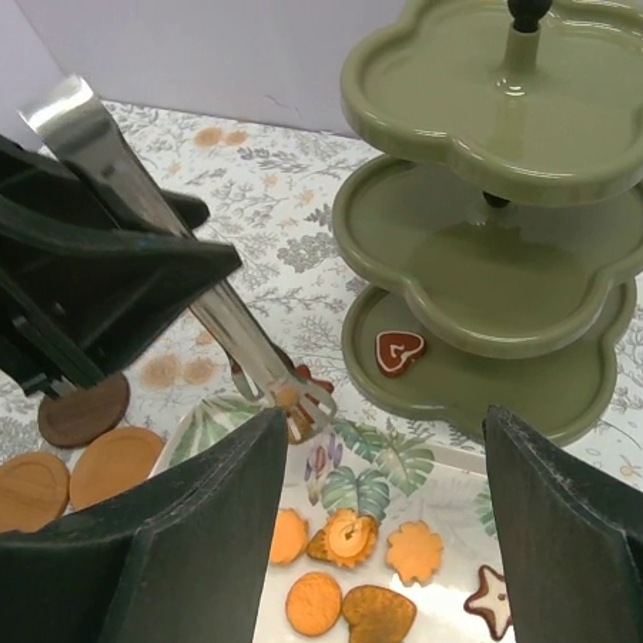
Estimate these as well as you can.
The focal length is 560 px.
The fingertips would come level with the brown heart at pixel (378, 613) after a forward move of 2.9 centimetres.
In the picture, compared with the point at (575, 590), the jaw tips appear higher.
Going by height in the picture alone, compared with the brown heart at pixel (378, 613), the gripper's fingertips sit higher.
